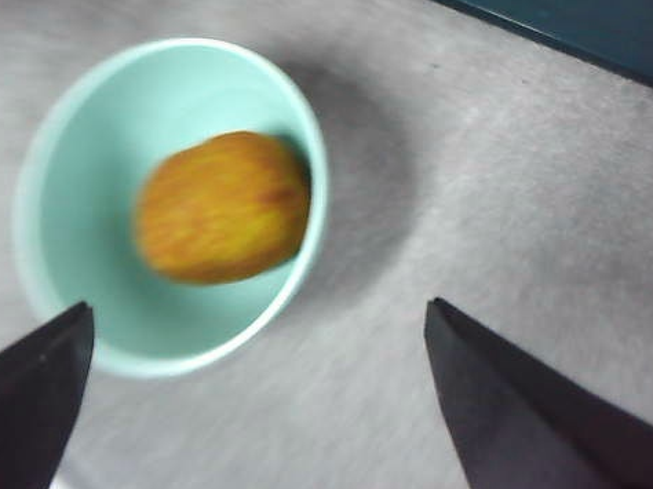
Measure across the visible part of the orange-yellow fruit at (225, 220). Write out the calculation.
Real span ≈ 5.3 cm
Opposite edges: (195, 147), (248, 275)
Span in pixels = √((248 - 195)² + (275 - 147)²) = 139 px
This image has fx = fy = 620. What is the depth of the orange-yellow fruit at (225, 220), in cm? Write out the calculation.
Distance = focal length · real span / span in pixels = 620 · 5.3 / 139 = 23.6 cm
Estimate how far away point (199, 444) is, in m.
0.254
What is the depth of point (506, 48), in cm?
24.7
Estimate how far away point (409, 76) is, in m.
0.258
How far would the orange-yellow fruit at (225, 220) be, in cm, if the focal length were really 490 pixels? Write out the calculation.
Distance = focal length · real span / span in pixels = 490 · 5.3 / 139 = 18.7 cm
